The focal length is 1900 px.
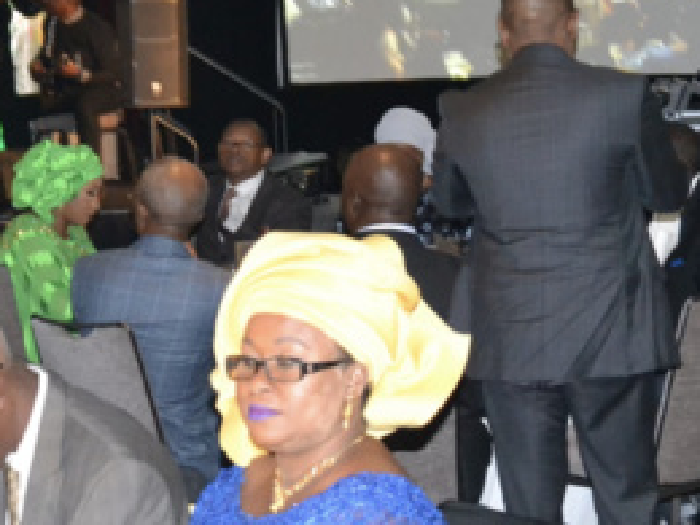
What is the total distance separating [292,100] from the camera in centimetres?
1502

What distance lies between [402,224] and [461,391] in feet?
1.96

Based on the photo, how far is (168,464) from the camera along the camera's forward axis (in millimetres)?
3049

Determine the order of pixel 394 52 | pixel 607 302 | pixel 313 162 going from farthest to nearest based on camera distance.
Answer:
pixel 394 52
pixel 313 162
pixel 607 302

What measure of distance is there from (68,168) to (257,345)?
11.9 ft

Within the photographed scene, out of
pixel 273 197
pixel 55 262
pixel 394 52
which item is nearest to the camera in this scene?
pixel 55 262

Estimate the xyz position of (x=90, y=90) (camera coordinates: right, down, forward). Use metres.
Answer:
(-1.70, -1.14, 12.46)

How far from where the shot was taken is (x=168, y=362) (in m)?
5.15

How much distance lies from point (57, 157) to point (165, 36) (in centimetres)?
661

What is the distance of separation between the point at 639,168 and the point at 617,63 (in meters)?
9.41

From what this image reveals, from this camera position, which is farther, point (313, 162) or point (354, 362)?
point (313, 162)

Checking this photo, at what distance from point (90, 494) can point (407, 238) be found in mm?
2424

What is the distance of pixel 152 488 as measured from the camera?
2.95 m

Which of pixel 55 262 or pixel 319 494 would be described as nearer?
pixel 319 494

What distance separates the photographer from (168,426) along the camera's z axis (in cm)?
515

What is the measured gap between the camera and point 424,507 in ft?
8.10

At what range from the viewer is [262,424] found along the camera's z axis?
8.43 feet

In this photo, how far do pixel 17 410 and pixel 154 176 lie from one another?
244cm

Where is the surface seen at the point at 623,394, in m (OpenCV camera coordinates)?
(0.67, 0.33, 4.80)

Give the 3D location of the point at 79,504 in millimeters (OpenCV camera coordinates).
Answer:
(-418, 376, 2915)

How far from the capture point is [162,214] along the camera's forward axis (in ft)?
17.6

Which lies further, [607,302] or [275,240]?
[607,302]

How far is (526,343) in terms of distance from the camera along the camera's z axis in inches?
188
